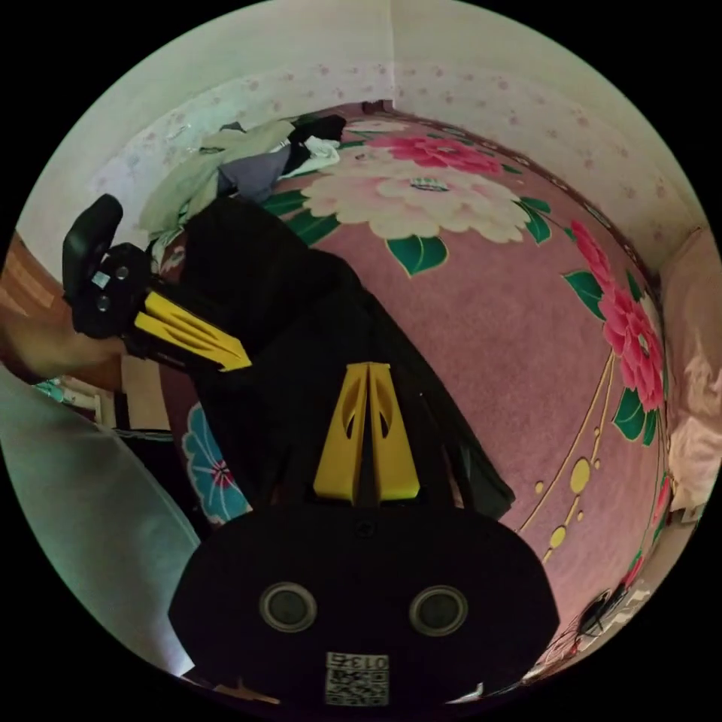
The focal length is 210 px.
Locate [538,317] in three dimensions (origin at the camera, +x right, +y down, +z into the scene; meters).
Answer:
(0.363, -0.105, 0.338)

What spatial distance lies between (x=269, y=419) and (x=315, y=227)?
0.436 metres

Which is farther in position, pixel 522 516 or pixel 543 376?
pixel 543 376

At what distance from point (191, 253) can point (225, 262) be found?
0.491 ft

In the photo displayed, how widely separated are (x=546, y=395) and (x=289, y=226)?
26.08 inches

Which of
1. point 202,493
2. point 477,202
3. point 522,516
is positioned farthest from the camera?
point 477,202

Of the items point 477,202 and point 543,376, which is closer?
point 543,376

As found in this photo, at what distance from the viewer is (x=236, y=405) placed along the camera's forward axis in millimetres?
288

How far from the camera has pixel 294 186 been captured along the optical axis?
0.531 m

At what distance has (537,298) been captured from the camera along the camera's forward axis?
0.353m

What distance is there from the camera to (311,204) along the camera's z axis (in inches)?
18.71

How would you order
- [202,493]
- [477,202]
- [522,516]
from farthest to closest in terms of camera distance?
[477,202]
[202,493]
[522,516]

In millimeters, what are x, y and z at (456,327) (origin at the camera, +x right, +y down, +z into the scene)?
(157, -68, 331)

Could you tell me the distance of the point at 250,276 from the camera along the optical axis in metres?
0.359

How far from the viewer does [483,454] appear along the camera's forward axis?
24.8 centimetres

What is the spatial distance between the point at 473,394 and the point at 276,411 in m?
0.292

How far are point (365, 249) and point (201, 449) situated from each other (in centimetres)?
49.7

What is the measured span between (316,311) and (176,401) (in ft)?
1.122

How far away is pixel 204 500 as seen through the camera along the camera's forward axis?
0.873 feet

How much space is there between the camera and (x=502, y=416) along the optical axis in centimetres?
28.0

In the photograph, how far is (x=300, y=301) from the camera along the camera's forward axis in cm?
33.3

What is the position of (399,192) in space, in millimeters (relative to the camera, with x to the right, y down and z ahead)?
(108, -517, 489)
